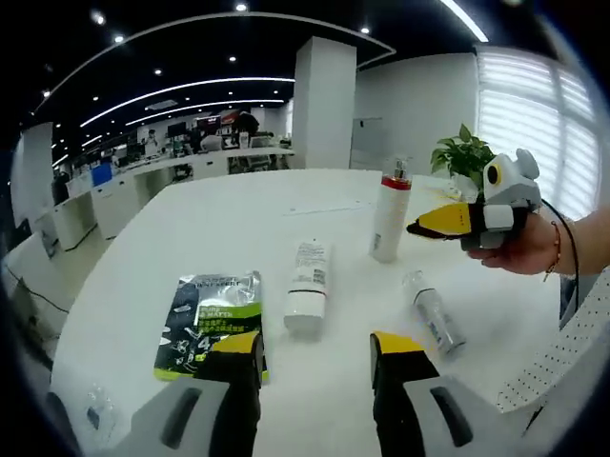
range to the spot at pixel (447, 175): 6.1 ft
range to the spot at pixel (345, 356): 0.6 ft
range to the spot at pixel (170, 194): 2.0 ft
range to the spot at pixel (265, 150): 7.9 ft
